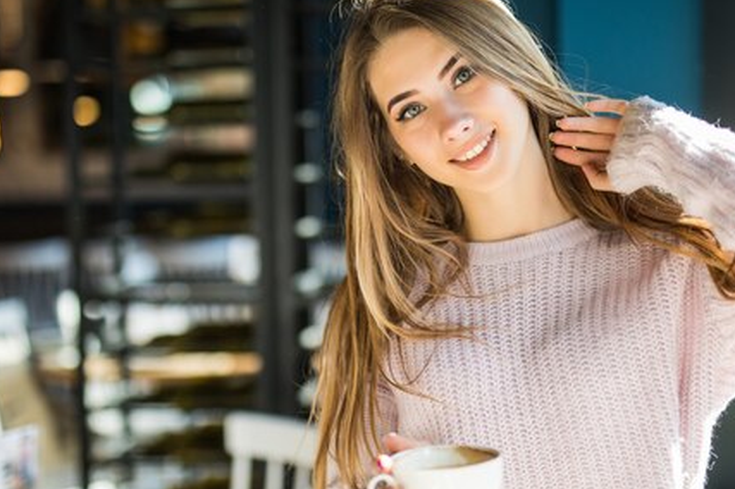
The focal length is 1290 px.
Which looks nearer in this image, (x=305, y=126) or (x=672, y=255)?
(x=672, y=255)

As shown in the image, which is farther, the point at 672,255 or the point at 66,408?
the point at 66,408

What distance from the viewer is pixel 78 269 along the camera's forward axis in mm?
3906

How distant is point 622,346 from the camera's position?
1.44 meters

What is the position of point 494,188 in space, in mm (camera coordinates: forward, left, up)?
(1492, -147, 65)

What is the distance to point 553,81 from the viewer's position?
152cm

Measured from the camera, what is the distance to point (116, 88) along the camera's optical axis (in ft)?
12.5

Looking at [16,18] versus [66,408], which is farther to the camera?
[16,18]

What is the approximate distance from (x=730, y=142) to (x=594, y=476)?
1.30ft

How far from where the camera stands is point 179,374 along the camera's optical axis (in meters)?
3.88

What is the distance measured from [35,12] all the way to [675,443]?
31.0 feet

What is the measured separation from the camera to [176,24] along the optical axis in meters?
3.98

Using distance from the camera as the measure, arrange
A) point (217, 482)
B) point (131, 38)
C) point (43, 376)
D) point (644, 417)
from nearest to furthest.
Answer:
point (644, 417)
point (217, 482)
point (43, 376)
point (131, 38)

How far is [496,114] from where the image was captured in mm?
1440

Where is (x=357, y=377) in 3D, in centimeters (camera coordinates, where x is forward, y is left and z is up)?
(153, 1, -16)

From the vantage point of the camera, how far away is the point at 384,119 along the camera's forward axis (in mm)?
1588

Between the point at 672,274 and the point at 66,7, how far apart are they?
8.76 ft

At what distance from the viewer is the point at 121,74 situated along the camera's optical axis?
3812 mm

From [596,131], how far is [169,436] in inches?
102

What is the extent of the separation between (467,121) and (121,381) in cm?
275

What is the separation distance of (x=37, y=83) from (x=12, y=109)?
0.30 m

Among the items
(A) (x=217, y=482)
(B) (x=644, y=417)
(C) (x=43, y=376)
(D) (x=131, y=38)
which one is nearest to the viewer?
(B) (x=644, y=417)

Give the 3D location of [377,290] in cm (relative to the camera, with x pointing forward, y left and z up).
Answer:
(154, -1, -5)
